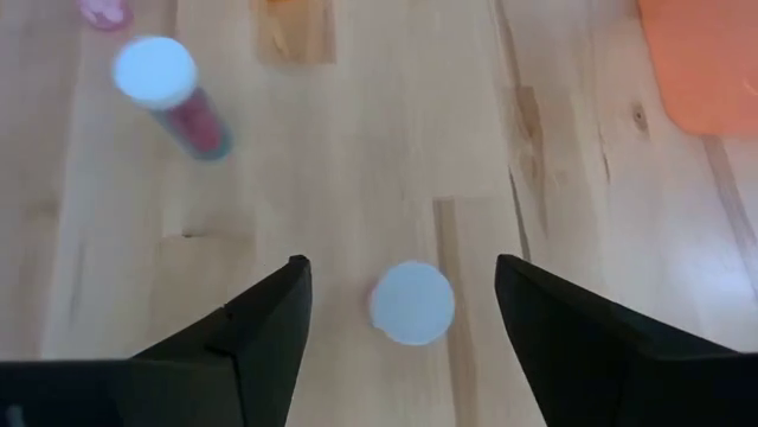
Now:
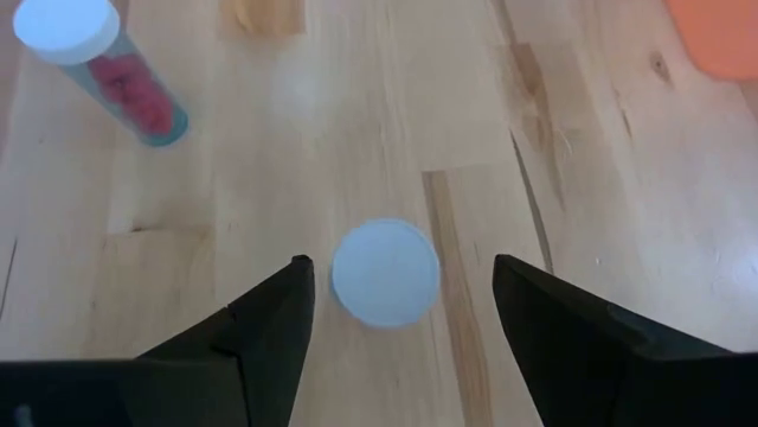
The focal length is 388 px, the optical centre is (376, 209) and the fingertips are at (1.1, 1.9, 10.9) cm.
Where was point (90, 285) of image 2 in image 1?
[148, 282]
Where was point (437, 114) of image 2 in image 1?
[448, 148]
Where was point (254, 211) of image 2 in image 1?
[288, 225]
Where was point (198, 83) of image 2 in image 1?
[239, 101]
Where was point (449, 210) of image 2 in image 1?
[453, 235]
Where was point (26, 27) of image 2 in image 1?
[126, 79]
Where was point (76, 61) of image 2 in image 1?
[164, 107]
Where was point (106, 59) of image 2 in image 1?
[185, 104]
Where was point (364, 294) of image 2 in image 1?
[391, 312]
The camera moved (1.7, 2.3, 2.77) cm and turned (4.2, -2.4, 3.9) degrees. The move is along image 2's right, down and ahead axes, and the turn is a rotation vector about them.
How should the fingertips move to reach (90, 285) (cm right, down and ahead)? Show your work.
In image 1: (148, 282)
Lens distortion: small
With the camera's turn undone = (148, 282) rotated by (-4.2, 2.4, -3.9) degrees = (172, 325)
Disparity in x = 172 − 90 = 82 px
Pixels from centre = 172 − 376 = -204 px
Depth = (focal length × move right − pixels from centre × move ahead) ÷ disparity = (388 × 1.7 − (-204) × 2.77) ÷ 82 = (659.6 − (-565.08)) ÷ 82 = 1224.68 ÷ 82 = 14.9 cm
Right of the camera = (x − centre x) × depth ÷ focal length = (90 − 376) × 14.9 ÷ 388 = -11.0 cm
Down from the camera = (y − centre y) × depth ÷ focal length = (285 − 209) × 14.9 ÷ 388 = 2.9 cm
Offset = (right, down, depth) − fingertips = (-11.0, 2.9, 14.9) − (1.1, 1.9, 10.9) = (-12.1, 1.0, 4.0) cm
Would closing now pinch that exact spot? no
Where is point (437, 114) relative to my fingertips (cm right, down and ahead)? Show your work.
In image 1: (448, 148)
Lens distortion: small
With the camera's turn undone = (448, 148) rotated by (-4.2, 2.4, -3.9) degrees = (461, 171)
Disparity in y = 171 − 114 = 57 px
Pixels from centre = 171 − 209 = -38 px
Depth = (focal length × move down − pixels from centre × move ahead) ÷ disparity = (388 × 2.3 − (-38) × 2.77) ÷ 57 = (892.4 − (-105.26)) ÷ 57 = 997.66 ÷ 57 = 17.5 cm
Right of the camera = (x − centre x) × depth ÷ focal length = (437 − 376) × 17.5 ÷ 388 = 2.8 cm
Down from the camera = (y − centre y) × depth ÷ focal length = (114 − 209) × 17.5 ÷ 388 = -4.3 cm
Offset = (right, down, depth) − fingertips = (2.8, -4.3, 17.5) − (1.1, 1.9, 10.9) = (1.7, -6.2, 6.6) cm
Would closing now pinch that exact spot? no
